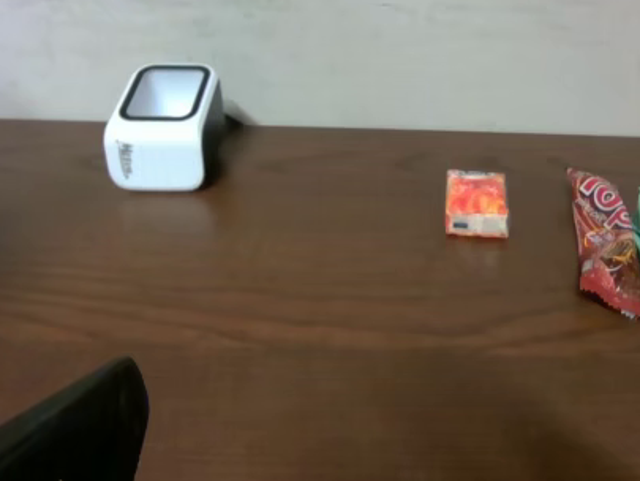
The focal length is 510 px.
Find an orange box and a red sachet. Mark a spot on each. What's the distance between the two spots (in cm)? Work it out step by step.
Orange box: pixel (478, 189), depth ≈ 44.2 cm
Red sachet: pixel (607, 249), depth ≈ 37.6 cm
Difference across the image ≈ 9.6 cm
Depth difference = 44.2 − 37.6 = 6.6 cm
Distance = √(difference across the image² + depth difference²) = √(9.6² + 6.6²) = 11.6 cm
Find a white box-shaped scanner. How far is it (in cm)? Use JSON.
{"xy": [168, 121], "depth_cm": 45.4}
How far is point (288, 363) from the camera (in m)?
0.308
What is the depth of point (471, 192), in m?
0.438
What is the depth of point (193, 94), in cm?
48.7
